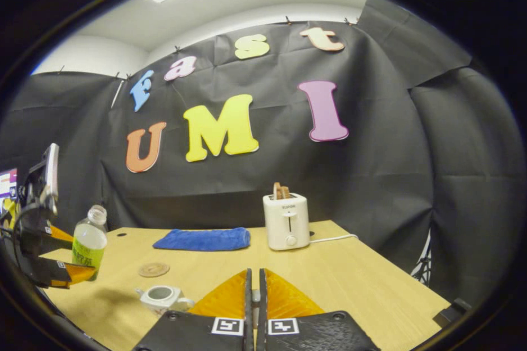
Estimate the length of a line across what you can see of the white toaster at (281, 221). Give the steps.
Physical size ≈ 12.5 cm
Edges: (265, 223), (308, 219)
Apparent size = sqrt((308 - 265)^2 + (223 - 219)^2) = 43 px
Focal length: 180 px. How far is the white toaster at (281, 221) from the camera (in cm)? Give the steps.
Distance = focal length * physical size / apparent size = 180 * 12.5 / 43 = 52.3 cm
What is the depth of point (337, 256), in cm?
40.3
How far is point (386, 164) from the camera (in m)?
0.572
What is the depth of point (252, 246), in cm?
55.7
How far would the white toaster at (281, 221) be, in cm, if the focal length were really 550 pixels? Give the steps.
Distance = focal length * physical size / apparent size = 550 * 12.5 / 43 = 159.9 cm
